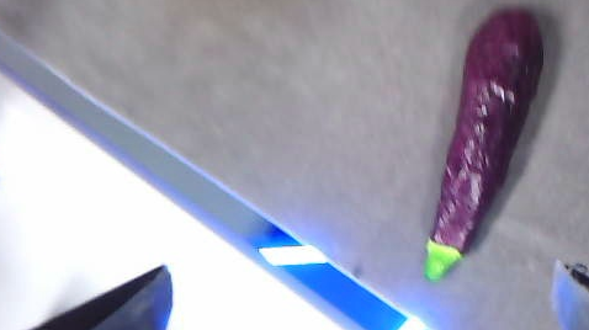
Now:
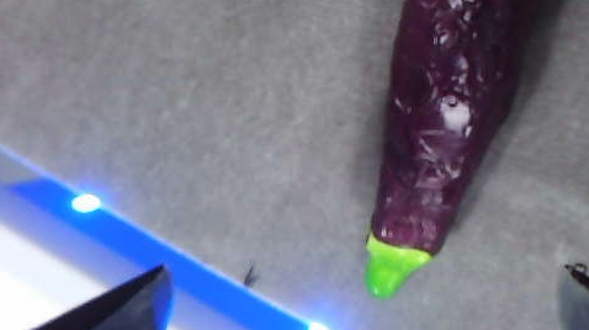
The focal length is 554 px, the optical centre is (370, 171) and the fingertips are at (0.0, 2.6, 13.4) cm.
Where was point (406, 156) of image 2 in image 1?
[450, 197]
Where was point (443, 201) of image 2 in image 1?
[468, 223]
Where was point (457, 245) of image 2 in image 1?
[475, 258]
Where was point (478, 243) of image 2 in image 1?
[487, 257]
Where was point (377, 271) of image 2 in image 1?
[431, 262]
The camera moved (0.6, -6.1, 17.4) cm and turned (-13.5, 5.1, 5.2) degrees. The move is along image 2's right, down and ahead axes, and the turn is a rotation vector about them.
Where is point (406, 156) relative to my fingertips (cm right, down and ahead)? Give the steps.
Match in image 1: (450, 197)
Lens distortion: small
Corrected for the turn = (450, 197) rotated by (13.5, -5.1, -5.2) degrees = (397, 60)
Parallax in y = 60 − 156 = -96 px
Pixels from centre = 60 − 171 = -111 px
Depth = (focal length × move down − pixels from centre × move ahead) ÷ parallax = (554 × (-6.1) − (-111) × 17.4) ÷ (-96) = (-3379.4 − (-1931.4)) ÷ (-96) = -1448 ÷ (-96) = 15.1 cm
Right of the camera = (x − centre x) × depth ÷ focal length = (406 − 370) × 15.1 ÷ 554 = 1.0 cm
Down from the camera = (y − centre y) × depth ÷ focal length = (156 − 171) × 15.1 ÷ 554 = -0.4 cm
From the fingertips = (right, down, depth) − fingertips = (1.0, -0.4, 15.1) − (0.0, 2.6, 13.4) = (1.0, -3.0, 1.7) cm
Between the fingers? no
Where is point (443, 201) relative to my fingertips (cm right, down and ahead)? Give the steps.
Match in image 1: (468, 223)
Lens distortion: small
Corrected for the turn = (468, 223) rotated by (13.5, -5.1, -5.2) degrees = (417, 85)
Parallax in y = 85 − 201 = -116 px
Pixels from centre = 85 − 171 = -86 px
Depth = (focal length × move down − pixels from centre × move ahead) ÷ parallax = (554 × (-6.1) − (-86) × 17.4) ÷ (-116) = (-3379.4 − (-1496.4)) ÷ (-116) = -1883 ÷ (-116) = 16.2 cm
Right of the camera = (x − centre x) × depth ÷ focal length = (443 − 370) × 16.2 ÷ 554 = 2.1 cm
Down from the camera = (y − centre y) × depth ÷ focal length = (201 − 171) × 16.2 ÷ 554 = 0.9 cm
From the fingertips = (right, down, depth) − fingertips = (2.1, 0.9, 16.2) − (0.0, 2.6, 13.4) = (2.1, -1.7, 2.8) cm
Between the fingers? no
